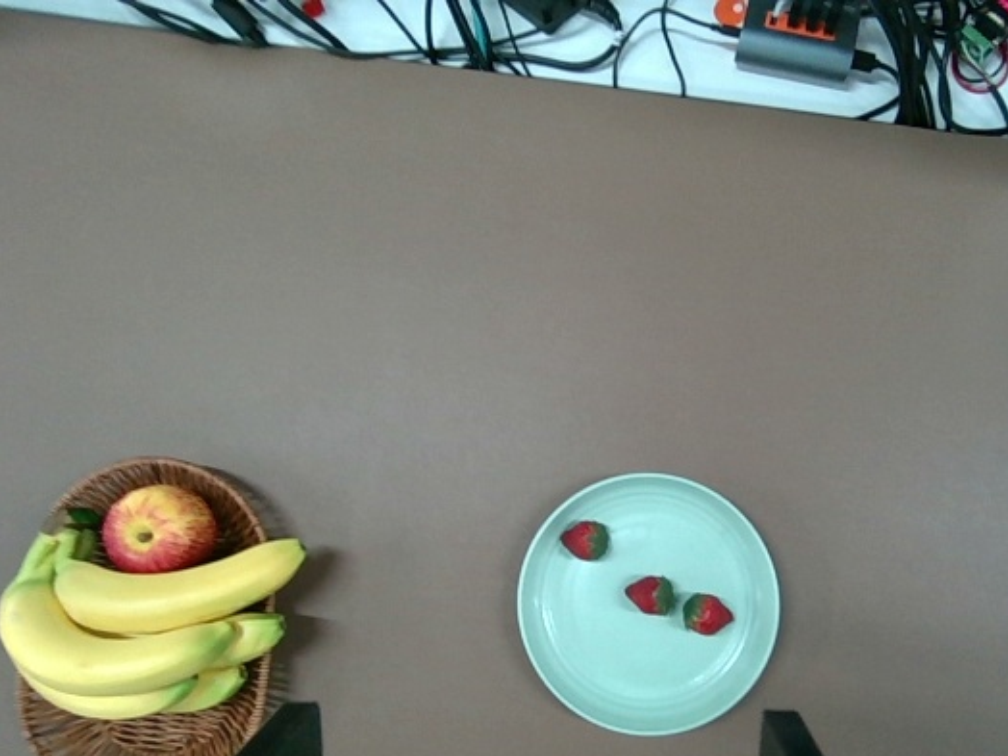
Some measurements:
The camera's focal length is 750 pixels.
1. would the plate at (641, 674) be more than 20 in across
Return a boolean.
false
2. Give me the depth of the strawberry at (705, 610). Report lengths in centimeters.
56.2
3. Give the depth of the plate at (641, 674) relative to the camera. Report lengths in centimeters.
58.4
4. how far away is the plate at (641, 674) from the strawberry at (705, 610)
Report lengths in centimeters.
7.4
